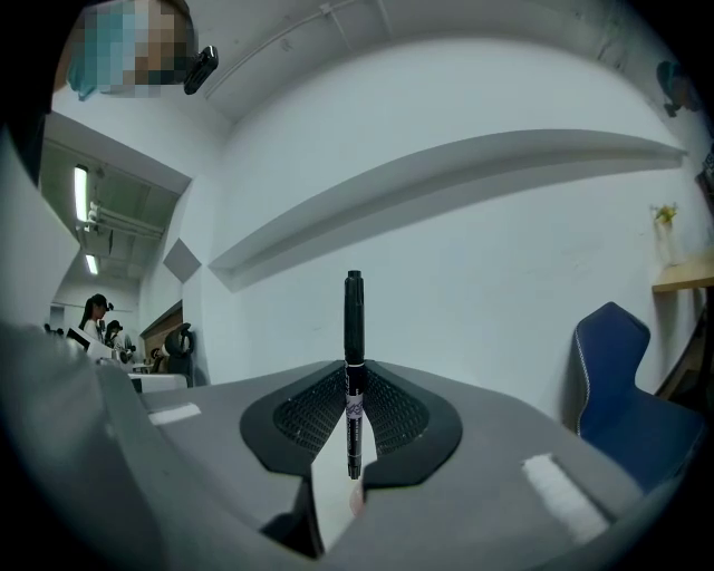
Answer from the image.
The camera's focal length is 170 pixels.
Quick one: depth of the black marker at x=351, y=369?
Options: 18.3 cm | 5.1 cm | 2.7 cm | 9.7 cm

9.7 cm

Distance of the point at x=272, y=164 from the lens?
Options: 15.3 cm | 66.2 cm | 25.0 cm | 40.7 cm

66.2 cm

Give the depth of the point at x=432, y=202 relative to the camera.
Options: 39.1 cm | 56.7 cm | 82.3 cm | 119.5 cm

56.7 cm

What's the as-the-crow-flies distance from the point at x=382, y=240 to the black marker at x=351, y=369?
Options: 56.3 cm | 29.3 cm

56.3 cm

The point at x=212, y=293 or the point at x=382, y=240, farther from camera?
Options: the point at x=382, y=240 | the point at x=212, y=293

the point at x=212, y=293

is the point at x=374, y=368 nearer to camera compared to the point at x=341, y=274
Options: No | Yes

Yes

